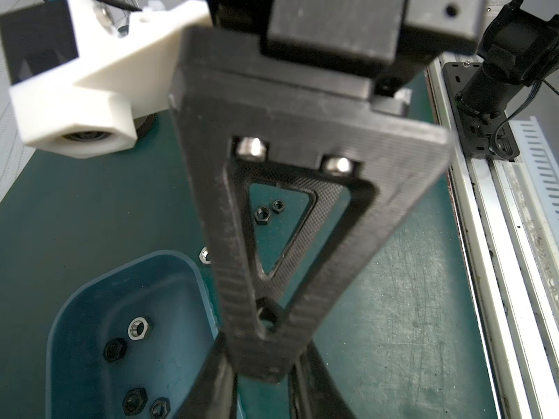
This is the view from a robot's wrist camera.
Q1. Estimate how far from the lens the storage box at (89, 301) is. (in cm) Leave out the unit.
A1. 25.8

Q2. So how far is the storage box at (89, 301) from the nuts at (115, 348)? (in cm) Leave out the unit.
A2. 6.3

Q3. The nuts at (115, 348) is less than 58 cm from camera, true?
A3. yes

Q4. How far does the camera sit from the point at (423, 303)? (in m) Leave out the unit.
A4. 0.294

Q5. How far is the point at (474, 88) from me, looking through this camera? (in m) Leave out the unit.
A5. 0.368

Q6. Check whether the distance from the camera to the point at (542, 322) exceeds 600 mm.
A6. no

